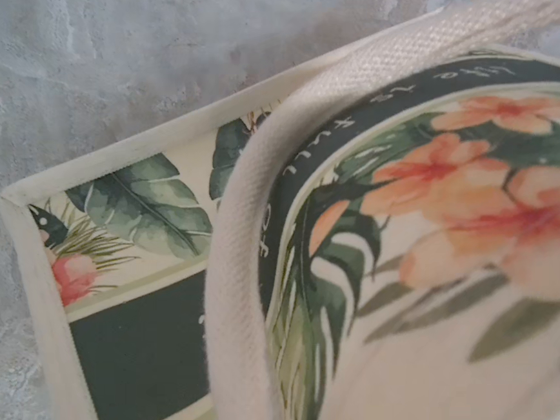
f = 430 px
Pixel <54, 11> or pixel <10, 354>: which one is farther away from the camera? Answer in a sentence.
Pixel <54, 11> is further.
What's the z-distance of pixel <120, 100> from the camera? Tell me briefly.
Maybe 14.4 inches.
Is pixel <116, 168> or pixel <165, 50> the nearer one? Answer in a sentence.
The nearer one is pixel <116, 168>.
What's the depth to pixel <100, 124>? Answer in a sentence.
I'd estimate 14.0 inches.
